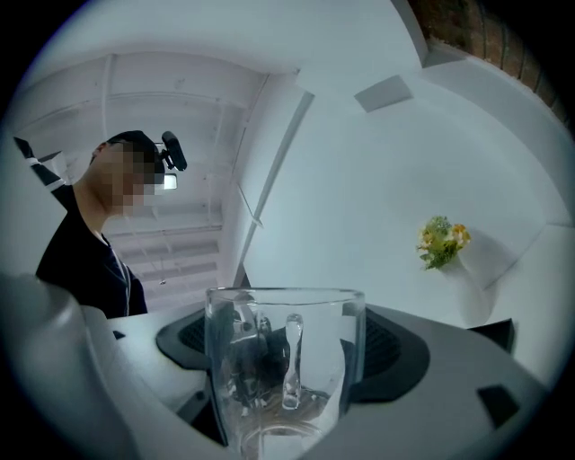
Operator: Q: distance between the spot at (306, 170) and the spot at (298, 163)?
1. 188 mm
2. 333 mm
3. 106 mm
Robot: 3
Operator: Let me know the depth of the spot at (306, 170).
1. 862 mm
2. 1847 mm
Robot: 1
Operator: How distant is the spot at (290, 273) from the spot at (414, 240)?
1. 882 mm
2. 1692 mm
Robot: 1
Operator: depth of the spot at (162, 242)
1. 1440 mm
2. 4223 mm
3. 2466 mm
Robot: 3
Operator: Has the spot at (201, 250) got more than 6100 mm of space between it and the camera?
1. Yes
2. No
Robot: 2
